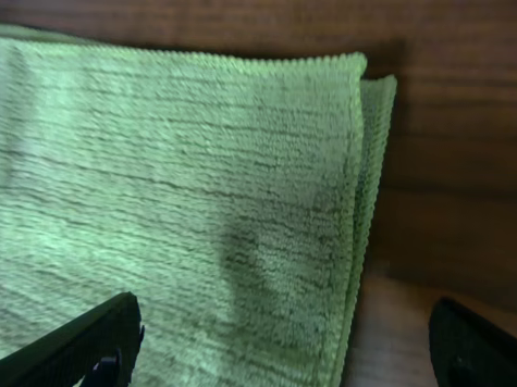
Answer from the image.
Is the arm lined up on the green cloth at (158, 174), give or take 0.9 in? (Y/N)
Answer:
N
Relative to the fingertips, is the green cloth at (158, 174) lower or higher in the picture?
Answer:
Higher.
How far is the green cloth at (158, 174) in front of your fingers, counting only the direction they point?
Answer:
5.6 cm.
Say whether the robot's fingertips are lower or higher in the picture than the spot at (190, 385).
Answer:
Higher.
